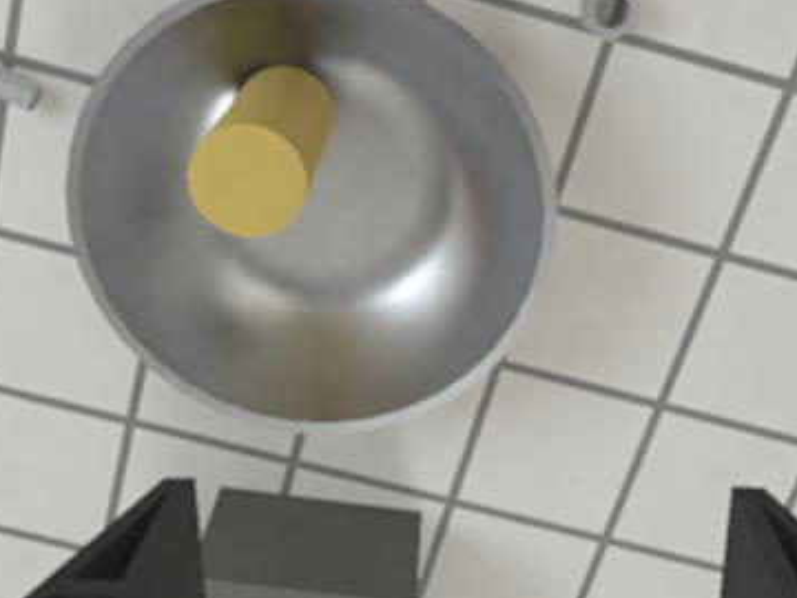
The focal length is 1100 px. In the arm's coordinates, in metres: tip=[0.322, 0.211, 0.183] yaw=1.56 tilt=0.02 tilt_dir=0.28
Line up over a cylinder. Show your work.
Cylinder: pixel (262, 153)
Where the gripper would land: (461, 161)
Gap right in the image ≈ -0.039 m
Gap up in the image ≈ 0.017 m
Image right, in the arm's axes = (cos(yaw), sin(yaw)) = (cos(1.56), sin(1.56)) = (0.011, 1.000)
Image up, in the arm's axes = (-sin(yaw), cos(yaw)) = (-1.000, 0.011)
Move = gap right * image right + gap up * image up = -0.039 * (0.011, 1.000) + 0.017 * (-1.000, 0.011) = (-0.017, -0.039) m
Goal = tip + move = (0.322, 0.211) + (-0.017, -0.039) = (0.305, 0.172) m
Distance to move = sqrt((-0.017)^2 + (-0.039)^2) = 0.043 m
Lined up already (within 0.02 m)? 0.043 >= 0.02, so no
